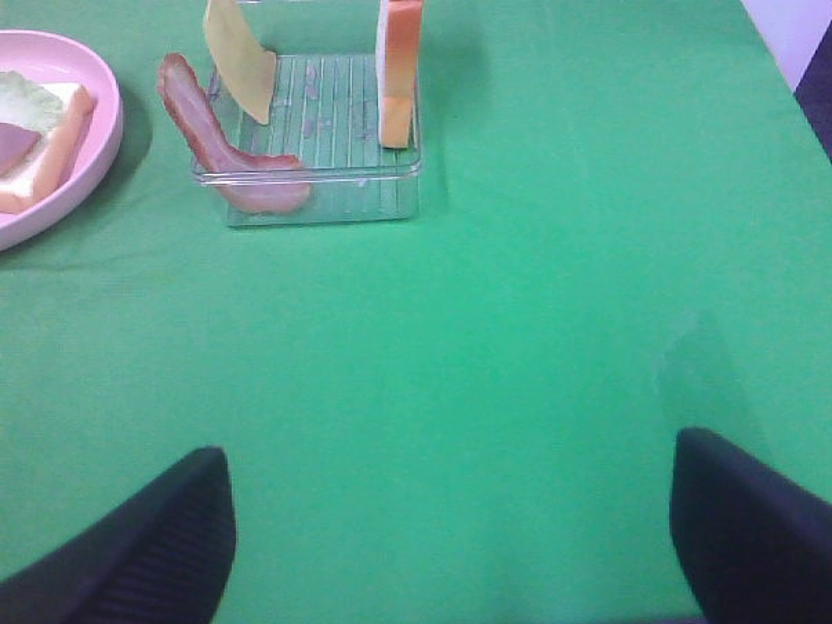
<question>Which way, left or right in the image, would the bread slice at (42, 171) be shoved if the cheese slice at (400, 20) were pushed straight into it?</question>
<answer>left</answer>
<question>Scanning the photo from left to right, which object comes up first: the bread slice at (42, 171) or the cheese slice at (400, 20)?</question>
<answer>the bread slice</answer>
